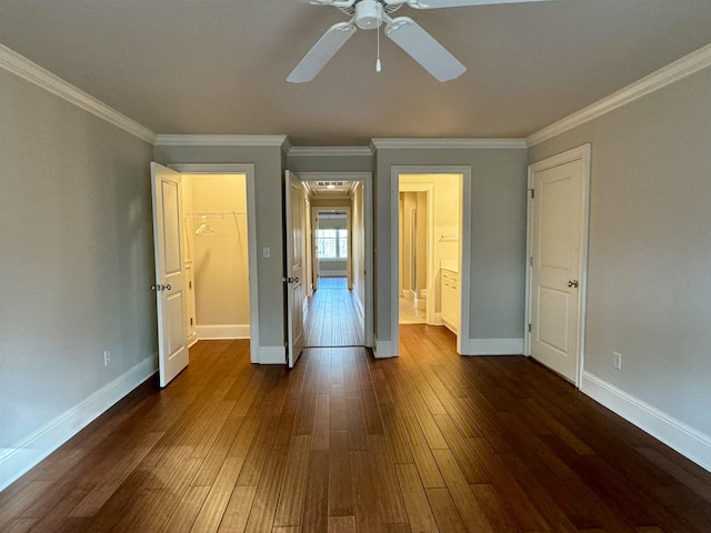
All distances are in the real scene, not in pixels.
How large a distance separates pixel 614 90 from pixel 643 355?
6.17 ft

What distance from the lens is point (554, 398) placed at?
3168 millimetres

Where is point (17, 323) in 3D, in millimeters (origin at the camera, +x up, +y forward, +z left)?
(-323, 2186, 1910)

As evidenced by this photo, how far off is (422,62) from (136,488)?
2598 millimetres

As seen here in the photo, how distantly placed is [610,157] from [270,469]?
326 cm

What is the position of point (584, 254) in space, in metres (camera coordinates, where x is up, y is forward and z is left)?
(0.10, 3.26, -1.93)

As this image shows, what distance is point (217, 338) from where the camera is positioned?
16.9 ft

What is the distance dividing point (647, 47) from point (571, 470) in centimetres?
239

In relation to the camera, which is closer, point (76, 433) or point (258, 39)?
point (258, 39)

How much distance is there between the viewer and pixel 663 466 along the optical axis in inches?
86.7

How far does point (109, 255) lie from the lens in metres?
3.11

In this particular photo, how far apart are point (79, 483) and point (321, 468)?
1305mm

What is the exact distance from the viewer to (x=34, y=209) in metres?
2.32

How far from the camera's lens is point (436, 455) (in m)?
2.33

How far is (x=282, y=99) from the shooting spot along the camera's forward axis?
2.88 meters

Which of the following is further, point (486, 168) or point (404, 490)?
point (486, 168)

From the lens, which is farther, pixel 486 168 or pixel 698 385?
pixel 486 168

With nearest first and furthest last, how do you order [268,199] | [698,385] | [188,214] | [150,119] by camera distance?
[698,385]
[150,119]
[268,199]
[188,214]

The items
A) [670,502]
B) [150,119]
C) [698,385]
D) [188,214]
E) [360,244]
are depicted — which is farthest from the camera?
[360,244]

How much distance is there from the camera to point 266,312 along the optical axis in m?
4.11

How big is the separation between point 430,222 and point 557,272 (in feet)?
7.27

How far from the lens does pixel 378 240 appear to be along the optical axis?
4230mm

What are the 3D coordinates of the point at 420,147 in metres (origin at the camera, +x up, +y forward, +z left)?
(1.27, 4.11, -0.69)
